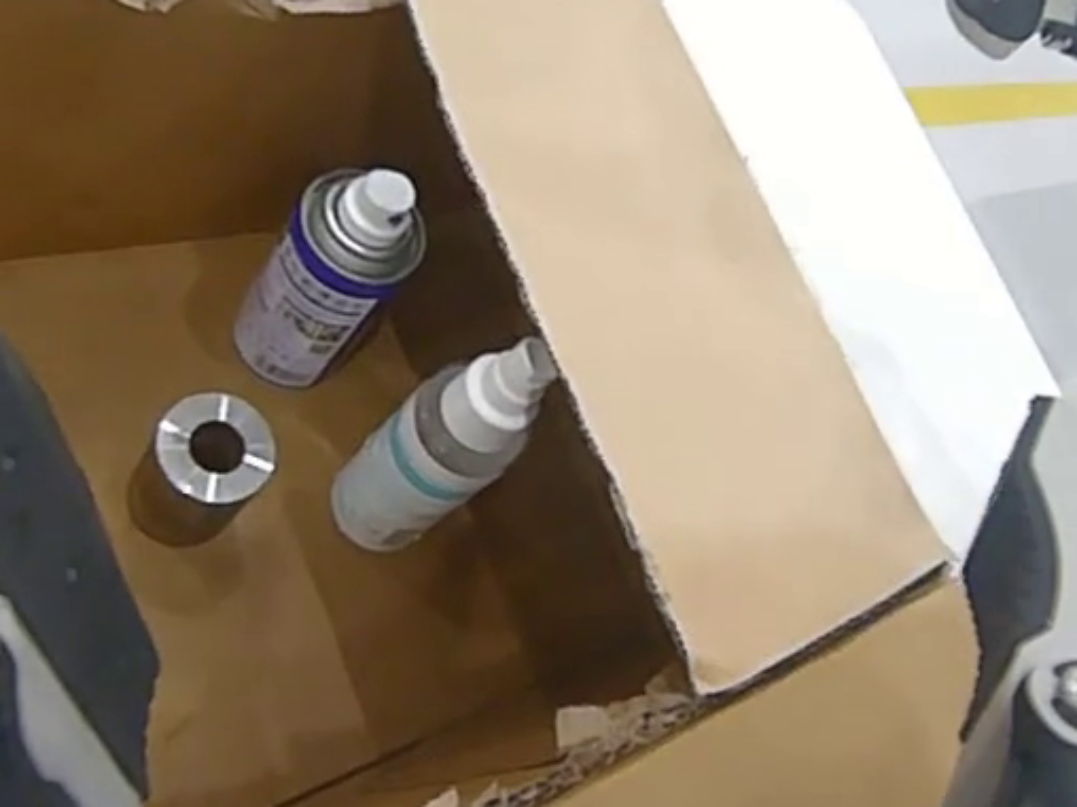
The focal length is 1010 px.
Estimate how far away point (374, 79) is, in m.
0.351
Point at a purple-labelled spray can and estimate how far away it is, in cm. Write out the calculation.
Location: (323, 278)
Endpoints: (277, 246), (385, 305)
Size in the image = √((385 - 277)² + (305 - 246)²) = 123 px
Physical size ≈ 4.1 cm
Depth = focal length × physical size / size in the image = 1010 × 4.1 / 123 = 33.7 cm
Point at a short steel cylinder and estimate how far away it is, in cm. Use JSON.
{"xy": [202, 471], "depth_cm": 32.3}
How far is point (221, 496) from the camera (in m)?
0.323
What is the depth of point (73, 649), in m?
0.091
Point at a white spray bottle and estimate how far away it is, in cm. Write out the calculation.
Location: (420, 456)
Endpoints: (404, 400), (488, 484)
Size in the image = √((488 - 404)² + (484 - 400)²) = 119 px
Physical size ≈ 3.9 cm
Depth = focal length × physical size / size in the image = 1010 × 3.9 / 119 = 33.1 cm
